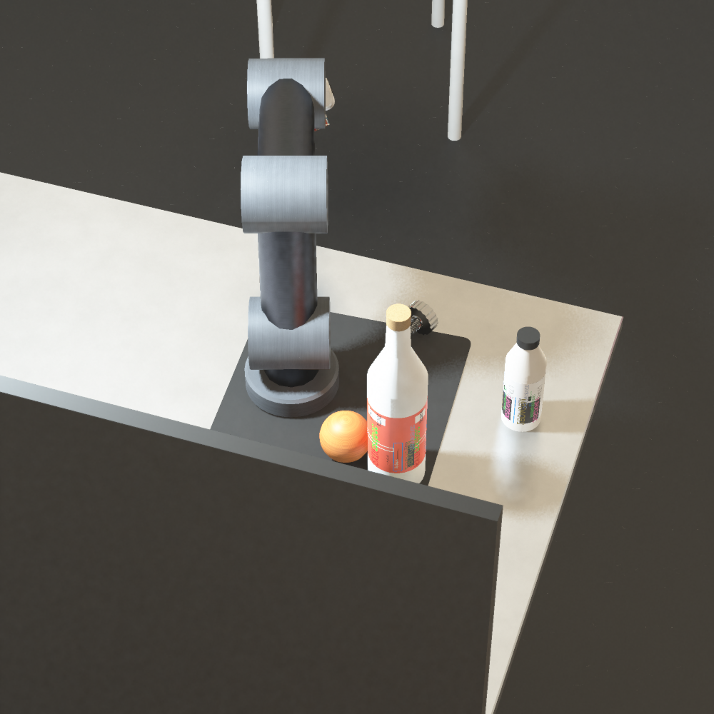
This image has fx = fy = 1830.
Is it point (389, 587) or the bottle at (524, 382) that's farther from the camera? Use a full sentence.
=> In terms of distance to the camera, between point (389, 587) and the bottle at (524, 382) the larger belongs to the bottle at (524, 382).
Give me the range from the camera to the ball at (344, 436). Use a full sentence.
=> The distance from the camera to the ball at (344, 436) is 238 cm.
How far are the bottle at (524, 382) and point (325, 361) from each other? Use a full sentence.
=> Point (325, 361) lies at a distance from the bottle at (524, 382) of about 26 cm.
